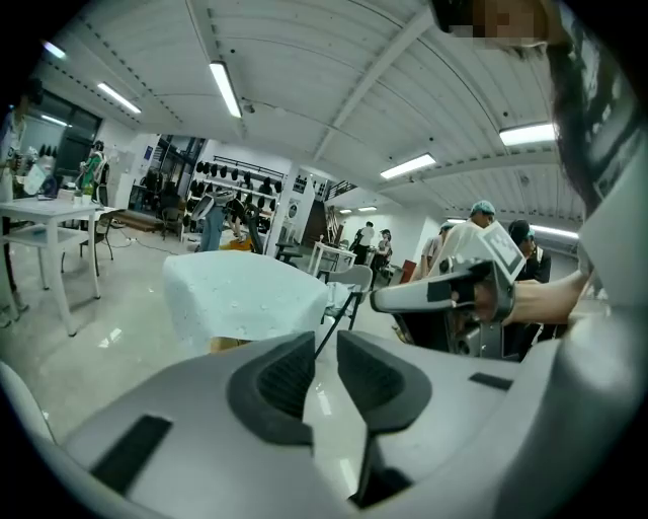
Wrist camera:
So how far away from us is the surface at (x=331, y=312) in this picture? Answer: 3.5 ft
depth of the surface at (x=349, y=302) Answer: 3.6 ft
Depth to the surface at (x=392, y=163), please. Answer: 9.2 ft
